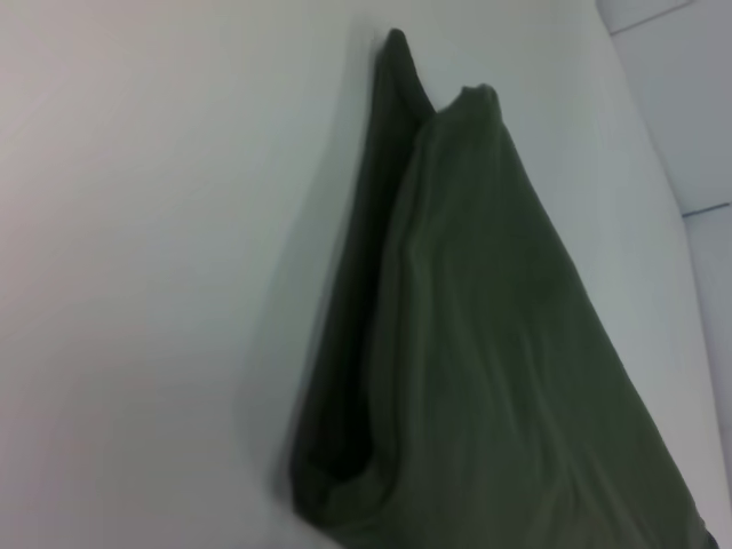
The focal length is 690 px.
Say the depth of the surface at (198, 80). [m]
Maybe 0.190 m.

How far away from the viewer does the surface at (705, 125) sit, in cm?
That's 103.1 cm.

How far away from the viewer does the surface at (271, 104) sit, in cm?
The depth is 21.8 cm.

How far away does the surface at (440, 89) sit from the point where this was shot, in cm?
I'd say 35.0 cm.

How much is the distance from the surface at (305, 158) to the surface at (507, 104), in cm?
Somewhere around 25.7 cm.

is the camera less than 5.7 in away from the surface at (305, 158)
nope

